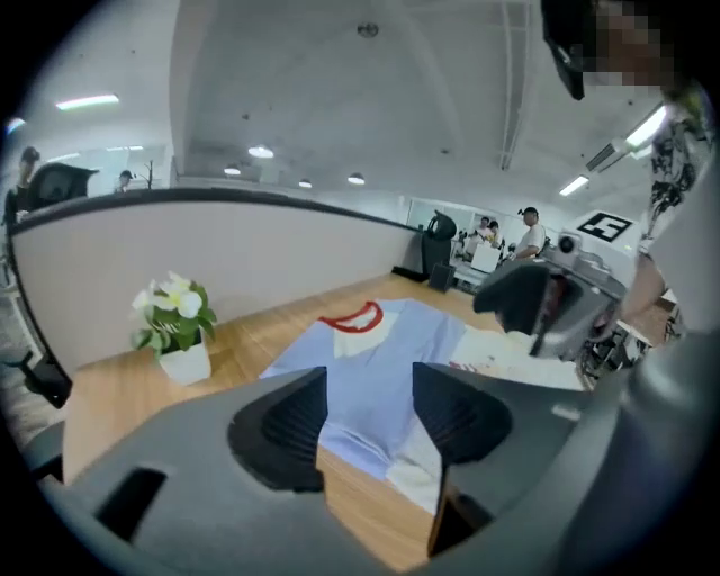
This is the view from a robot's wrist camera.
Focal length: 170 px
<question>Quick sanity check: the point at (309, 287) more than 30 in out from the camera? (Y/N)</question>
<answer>N</answer>
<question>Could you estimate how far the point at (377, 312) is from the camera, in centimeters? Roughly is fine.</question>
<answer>46 cm</answer>
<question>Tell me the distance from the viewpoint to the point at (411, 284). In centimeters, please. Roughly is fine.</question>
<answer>79 cm</answer>
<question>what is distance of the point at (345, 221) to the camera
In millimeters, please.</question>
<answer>498 mm</answer>
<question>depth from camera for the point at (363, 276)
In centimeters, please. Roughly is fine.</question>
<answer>70 cm</answer>
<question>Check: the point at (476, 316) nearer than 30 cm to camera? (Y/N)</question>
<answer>N</answer>
